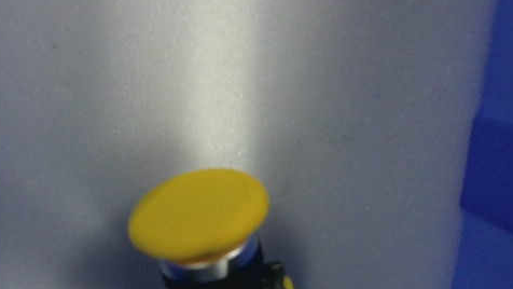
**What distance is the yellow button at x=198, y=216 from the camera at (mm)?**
About 143 millimetres.

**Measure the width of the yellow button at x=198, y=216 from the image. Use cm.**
Looks like 4.2 centimetres.

